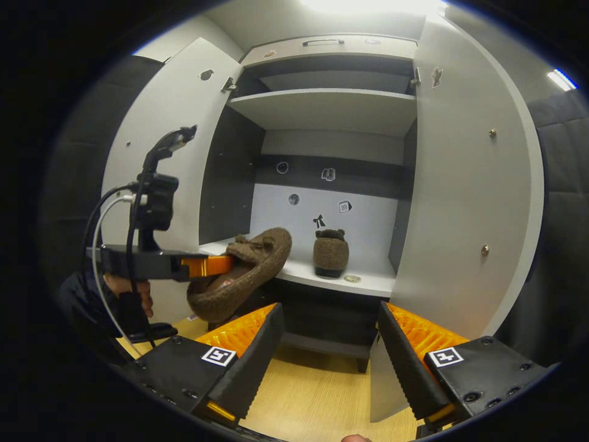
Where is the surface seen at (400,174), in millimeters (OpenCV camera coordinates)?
(328, -173, 539)

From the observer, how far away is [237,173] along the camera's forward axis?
59.0cm

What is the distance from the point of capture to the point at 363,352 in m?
0.320

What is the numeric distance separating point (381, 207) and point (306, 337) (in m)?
0.478

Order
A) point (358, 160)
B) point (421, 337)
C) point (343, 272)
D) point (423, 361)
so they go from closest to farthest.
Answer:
1. point (423, 361)
2. point (421, 337)
3. point (343, 272)
4. point (358, 160)

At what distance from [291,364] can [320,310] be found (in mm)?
205

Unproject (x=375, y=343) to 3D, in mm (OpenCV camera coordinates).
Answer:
(157, 300, 317)

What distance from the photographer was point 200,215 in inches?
18.64

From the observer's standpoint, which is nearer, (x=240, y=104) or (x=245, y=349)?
(x=245, y=349)

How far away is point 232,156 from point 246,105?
0.180 meters

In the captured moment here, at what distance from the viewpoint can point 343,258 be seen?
0.395 m

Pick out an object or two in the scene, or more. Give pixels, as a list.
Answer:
- cabinet (332, 46)

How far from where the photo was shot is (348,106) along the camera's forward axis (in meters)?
0.398

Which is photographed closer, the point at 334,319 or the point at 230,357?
the point at 230,357

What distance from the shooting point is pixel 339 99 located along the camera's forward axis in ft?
1.223

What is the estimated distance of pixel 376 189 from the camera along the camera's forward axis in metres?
0.572

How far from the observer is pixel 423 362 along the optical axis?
5.3 cm

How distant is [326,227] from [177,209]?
0.453m
